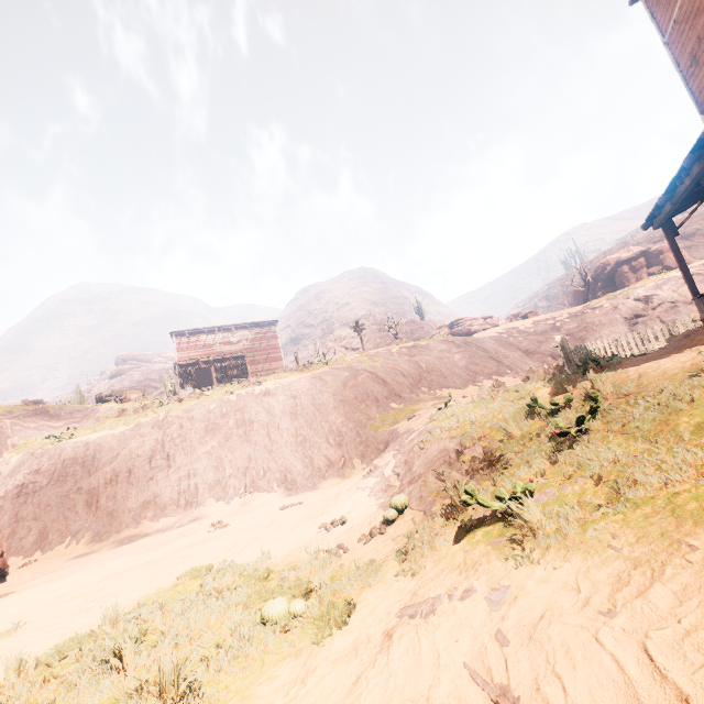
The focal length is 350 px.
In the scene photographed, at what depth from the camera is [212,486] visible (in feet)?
50.1

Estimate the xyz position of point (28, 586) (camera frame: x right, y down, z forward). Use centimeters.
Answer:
(-874, 633, 949)

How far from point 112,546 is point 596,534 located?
15074mm

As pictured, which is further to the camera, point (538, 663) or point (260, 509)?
point (260, 509)

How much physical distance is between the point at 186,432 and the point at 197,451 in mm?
1299

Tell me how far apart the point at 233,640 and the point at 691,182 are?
12.7 meters

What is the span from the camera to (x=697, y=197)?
1055 centimetres

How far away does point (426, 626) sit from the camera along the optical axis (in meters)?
2.87

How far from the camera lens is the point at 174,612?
16.6ft

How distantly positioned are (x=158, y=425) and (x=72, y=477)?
12.8ft

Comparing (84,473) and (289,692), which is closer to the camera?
(289,692)

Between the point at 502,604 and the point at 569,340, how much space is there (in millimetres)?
30075

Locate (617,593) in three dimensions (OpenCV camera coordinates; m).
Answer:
(1.59, 1.45, 2.11)

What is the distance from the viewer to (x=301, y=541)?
24.3 feet

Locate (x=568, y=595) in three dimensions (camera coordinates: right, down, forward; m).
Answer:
(1.44, 1.62, 2.34)

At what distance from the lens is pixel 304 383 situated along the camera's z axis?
20.7 m

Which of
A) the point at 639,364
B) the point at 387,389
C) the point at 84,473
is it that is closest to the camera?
the point at 639,364

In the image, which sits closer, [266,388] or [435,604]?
[435,604]

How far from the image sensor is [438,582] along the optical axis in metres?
3.46

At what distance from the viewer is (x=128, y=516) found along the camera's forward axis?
47.2ft

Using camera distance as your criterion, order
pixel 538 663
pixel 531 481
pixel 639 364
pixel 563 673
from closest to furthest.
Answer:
1. pixel 563 673
2. pixel 538 663
3. pixel 531 481
4. pixel 639 364

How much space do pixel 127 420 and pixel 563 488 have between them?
844 inches

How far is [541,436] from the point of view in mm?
5551
